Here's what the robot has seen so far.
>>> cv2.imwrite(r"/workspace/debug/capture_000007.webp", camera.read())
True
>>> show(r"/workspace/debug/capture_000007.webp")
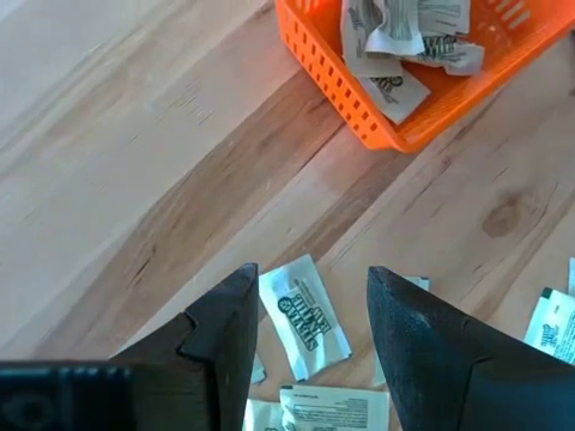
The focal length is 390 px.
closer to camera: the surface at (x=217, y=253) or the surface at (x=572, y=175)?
surface at (x=217, y=253)

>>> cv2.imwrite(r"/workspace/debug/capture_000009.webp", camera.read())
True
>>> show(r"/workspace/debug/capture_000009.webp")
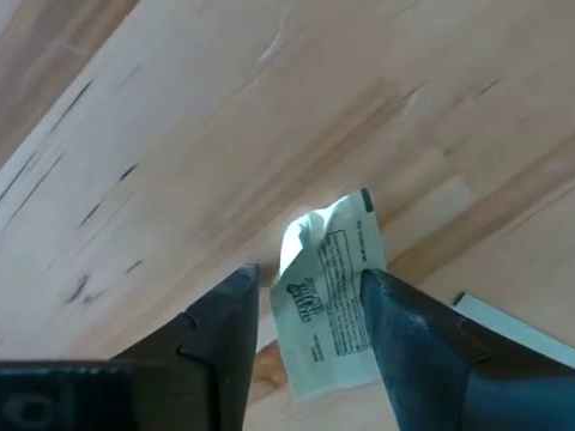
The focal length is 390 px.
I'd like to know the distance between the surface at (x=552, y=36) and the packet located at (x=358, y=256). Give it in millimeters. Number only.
61

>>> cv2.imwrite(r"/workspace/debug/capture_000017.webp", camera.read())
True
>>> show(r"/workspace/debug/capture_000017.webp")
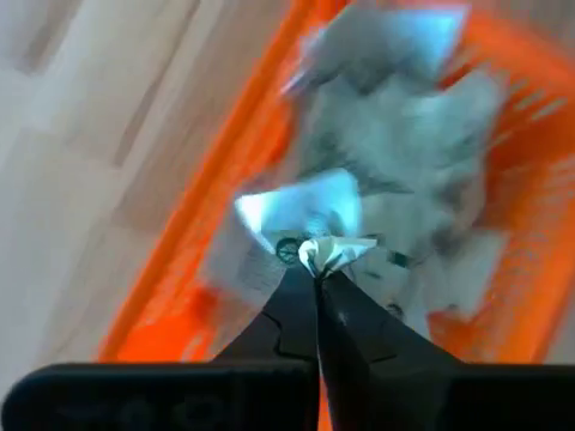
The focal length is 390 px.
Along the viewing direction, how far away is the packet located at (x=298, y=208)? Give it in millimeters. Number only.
117

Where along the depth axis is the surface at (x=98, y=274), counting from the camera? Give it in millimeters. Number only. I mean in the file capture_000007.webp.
207

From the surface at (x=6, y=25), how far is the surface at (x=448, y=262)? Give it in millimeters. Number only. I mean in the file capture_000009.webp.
113

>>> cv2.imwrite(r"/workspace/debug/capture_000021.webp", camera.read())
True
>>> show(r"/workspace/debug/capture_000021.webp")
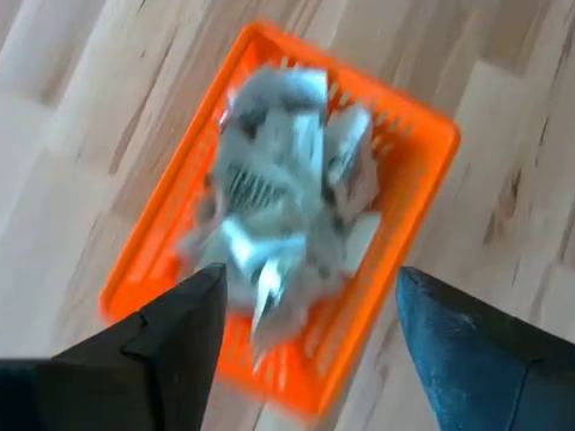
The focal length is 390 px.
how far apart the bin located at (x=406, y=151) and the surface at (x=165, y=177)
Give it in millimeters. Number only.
126

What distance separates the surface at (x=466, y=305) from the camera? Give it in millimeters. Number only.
81

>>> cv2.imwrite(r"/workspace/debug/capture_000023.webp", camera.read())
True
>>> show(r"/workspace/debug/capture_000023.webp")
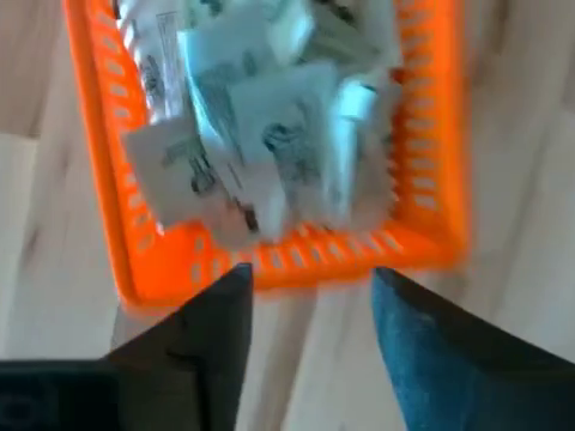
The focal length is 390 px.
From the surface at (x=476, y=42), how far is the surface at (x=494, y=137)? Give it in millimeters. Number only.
44

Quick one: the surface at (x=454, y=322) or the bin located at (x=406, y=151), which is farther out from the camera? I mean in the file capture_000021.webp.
bin located at (x=406, y=151)

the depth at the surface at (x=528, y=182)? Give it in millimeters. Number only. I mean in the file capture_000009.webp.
87

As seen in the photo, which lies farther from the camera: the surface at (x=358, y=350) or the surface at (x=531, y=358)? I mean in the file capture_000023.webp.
surface at (x=358, y=350)

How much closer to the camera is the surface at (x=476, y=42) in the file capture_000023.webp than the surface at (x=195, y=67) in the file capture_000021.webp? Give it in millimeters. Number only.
56

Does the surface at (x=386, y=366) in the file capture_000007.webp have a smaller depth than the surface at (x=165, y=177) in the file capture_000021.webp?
yes

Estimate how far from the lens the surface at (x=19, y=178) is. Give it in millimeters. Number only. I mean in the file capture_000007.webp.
207

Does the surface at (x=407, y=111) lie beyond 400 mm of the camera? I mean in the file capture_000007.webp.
no

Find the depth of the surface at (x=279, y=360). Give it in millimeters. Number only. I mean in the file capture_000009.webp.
112

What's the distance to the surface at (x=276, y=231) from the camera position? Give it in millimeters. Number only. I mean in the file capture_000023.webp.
135

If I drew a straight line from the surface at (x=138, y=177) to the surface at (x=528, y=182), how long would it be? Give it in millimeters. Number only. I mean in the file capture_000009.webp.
90

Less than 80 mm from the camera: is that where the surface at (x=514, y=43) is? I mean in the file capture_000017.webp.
no

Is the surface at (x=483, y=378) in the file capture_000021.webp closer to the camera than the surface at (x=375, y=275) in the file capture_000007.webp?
yes

